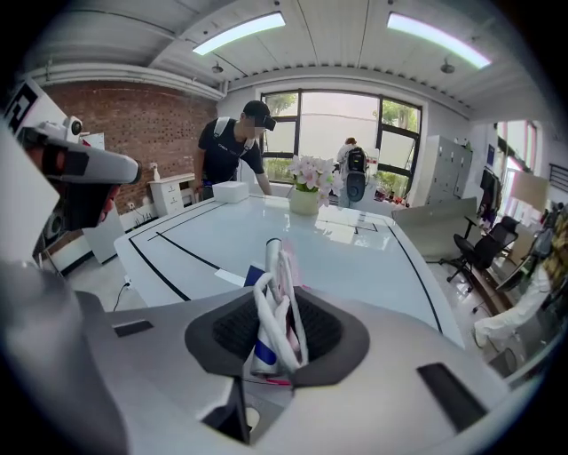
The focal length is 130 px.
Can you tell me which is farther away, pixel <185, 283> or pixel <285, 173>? Pixel <285, 173>, I'd say.
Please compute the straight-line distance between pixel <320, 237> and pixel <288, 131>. It's about 316 cm.
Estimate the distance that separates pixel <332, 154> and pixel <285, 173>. About 118 cm, straight-line.
